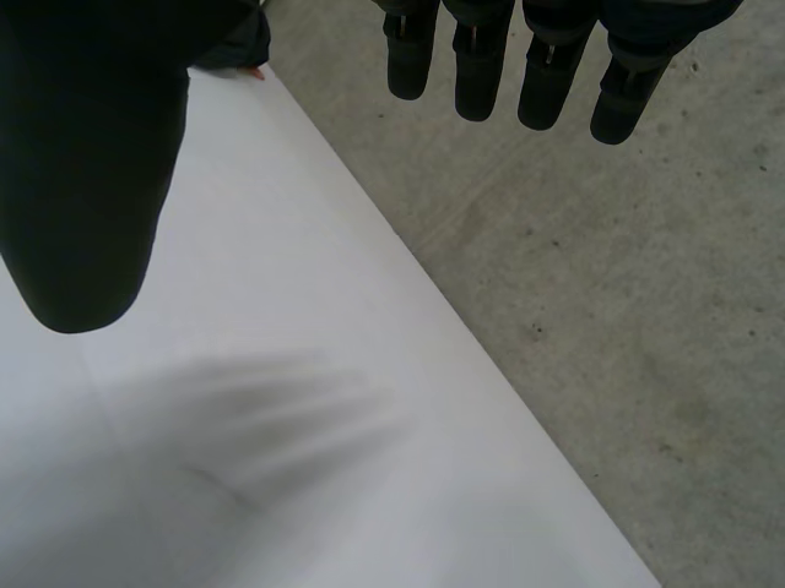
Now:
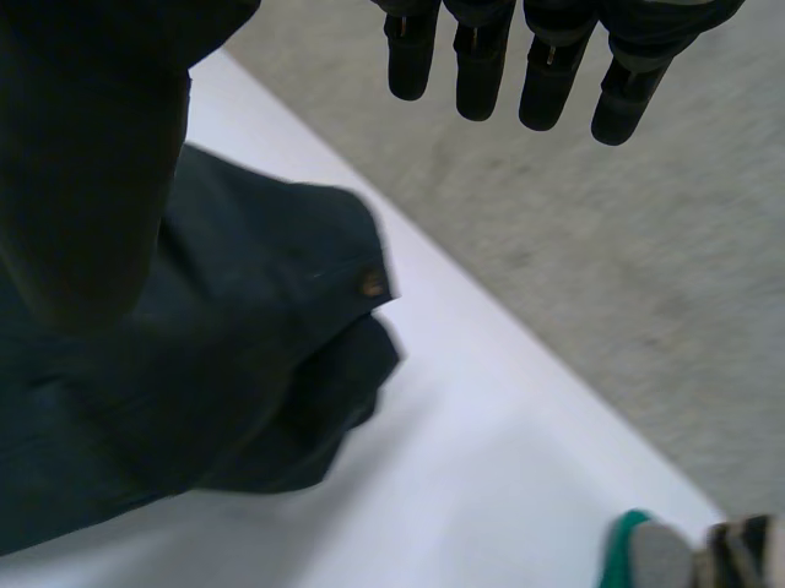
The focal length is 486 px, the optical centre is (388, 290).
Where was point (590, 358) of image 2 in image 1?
[595, 454]
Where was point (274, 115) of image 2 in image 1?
[318, 144]
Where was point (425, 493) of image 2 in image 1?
[418, 528]
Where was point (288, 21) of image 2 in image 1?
[354, 69]
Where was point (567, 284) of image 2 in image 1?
[582, 368]
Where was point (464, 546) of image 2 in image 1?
out of view
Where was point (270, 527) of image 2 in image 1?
[237, 498]
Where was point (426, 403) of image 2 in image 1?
[428, 436]
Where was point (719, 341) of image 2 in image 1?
[741, 459]
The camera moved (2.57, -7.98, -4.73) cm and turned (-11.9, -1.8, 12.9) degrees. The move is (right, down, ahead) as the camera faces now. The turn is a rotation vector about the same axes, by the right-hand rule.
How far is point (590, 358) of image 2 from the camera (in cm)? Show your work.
Same point in image 1: (595, 454)
Lens distortion: small
Without the rotation = (595, 454) rotated by (11.9, 1.8, -12.9) degrees = (625, 300)
Parallax in y = 300 - 358 = -58 px
Pixels from centre = 300 - 290 = 10 px
Depth = (focal length * move down - pixels from centre * move ahead) / parallax = (486 * (-7.98) - 10 * (-4.73)) / (-58) = (-3878.28 - (-47.3)) / (-58) = -3830.98 / (-58) = 66.1 cm
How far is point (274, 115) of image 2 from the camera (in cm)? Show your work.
Same point in image 1: (318, 144)
Lens distortion: small
Without the rotation = (318, 144) rotated by (11.9, 1.8, -12.9) degrees = (283, 47)
Parallax in y = 47 - 115 = -68 px
Pixels from centre = 47 - 290 = -243 px
Depth = (focal length * move down - pixels from centre * move ahead) / parallax = (486 * (-7.98) - (-243) * (-4.73)) / (-68) = (-3878.28 - 1149.39) / (-68) = -5027.67 / (-68) = 73.9 cm
